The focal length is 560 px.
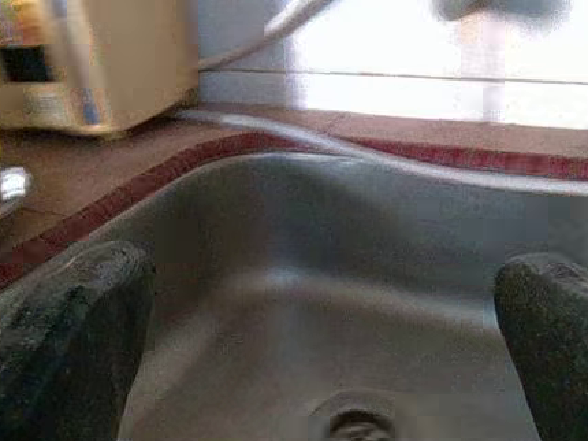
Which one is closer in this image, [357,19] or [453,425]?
[453,425]

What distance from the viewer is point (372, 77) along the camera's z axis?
526mm

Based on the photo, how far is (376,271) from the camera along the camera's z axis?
0.506 m

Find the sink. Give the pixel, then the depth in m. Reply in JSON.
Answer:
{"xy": [246, 282], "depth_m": 0.541}

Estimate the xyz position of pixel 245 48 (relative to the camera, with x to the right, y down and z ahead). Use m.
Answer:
(-0.051, -0.178, 0.572)

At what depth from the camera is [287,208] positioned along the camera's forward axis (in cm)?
51.7

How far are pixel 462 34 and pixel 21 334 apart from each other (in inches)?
18.75

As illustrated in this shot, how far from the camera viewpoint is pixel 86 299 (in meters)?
0.075

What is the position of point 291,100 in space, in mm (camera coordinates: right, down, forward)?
(-3, -125, 576)

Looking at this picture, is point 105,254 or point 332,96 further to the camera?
point 332,96

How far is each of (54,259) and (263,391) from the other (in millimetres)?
206

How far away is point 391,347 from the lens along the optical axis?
0.486 m

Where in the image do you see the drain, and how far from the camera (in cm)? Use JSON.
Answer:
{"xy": [358, 436], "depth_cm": 42.4}

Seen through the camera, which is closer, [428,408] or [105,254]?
[105,254]

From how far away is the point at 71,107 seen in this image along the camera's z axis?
49.0 centimetres

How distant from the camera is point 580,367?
0.075m

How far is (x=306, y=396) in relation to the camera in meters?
0.460

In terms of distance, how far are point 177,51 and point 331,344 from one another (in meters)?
0.328
